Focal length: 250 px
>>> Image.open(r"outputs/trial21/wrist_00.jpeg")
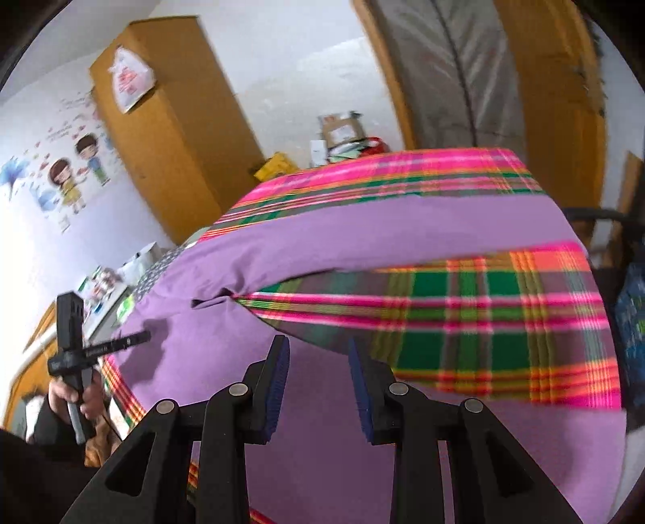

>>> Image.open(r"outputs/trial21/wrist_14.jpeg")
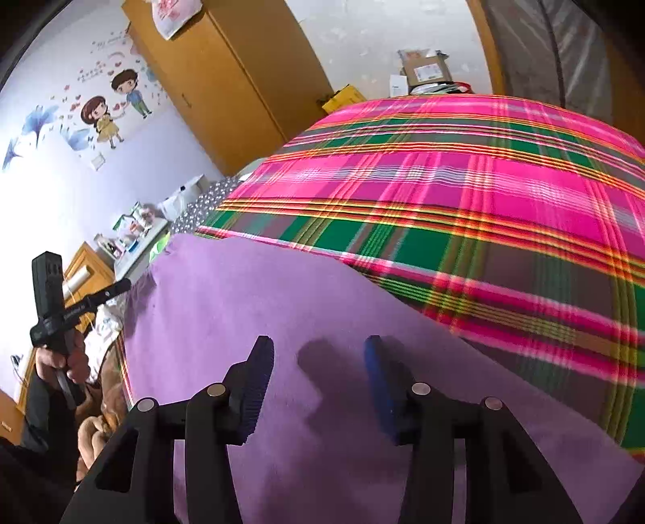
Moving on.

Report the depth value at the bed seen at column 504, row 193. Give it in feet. 0.5
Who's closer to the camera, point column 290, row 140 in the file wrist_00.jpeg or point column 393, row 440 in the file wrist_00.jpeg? point column 393, row 440 in the file wrist_00.jpeg
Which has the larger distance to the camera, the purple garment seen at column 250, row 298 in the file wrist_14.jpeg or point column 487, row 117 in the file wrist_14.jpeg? point column 487, row 117 in the file wrist_14.jpeg
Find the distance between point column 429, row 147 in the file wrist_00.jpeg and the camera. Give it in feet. 4.6
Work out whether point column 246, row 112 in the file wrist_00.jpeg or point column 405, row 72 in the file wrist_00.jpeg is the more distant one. point column 246, row 112 in the file wrist_00.jpeg
